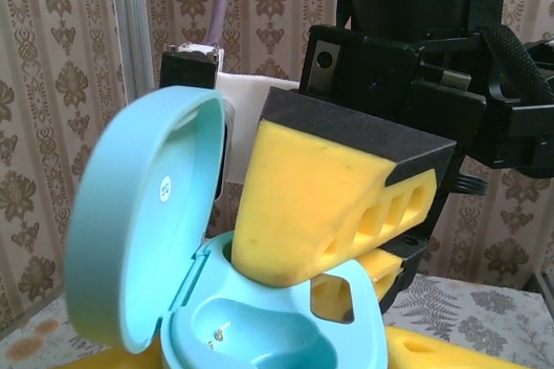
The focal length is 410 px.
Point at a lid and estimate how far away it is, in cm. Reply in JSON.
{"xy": [128, 212], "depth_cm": 5.4}
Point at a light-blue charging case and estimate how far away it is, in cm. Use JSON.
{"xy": [303, 361], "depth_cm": 7.3}
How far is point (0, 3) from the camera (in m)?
0.516
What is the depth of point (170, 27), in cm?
72.7
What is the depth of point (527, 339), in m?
0.534
